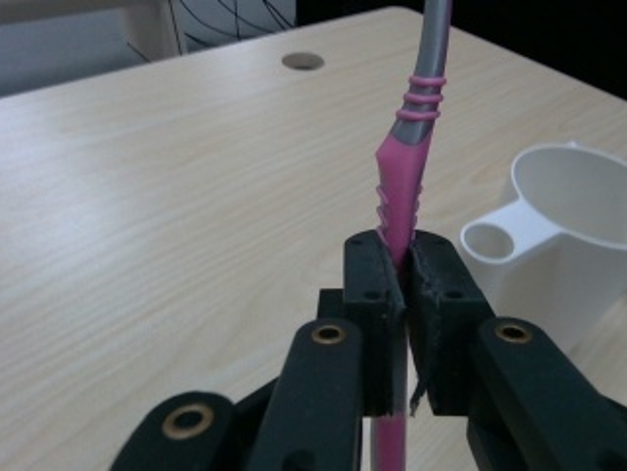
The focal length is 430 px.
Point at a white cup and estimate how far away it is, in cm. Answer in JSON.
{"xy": [557, 250], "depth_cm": 17.8}
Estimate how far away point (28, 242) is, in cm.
26.6
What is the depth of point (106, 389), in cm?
20.8
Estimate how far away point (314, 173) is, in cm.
34.3
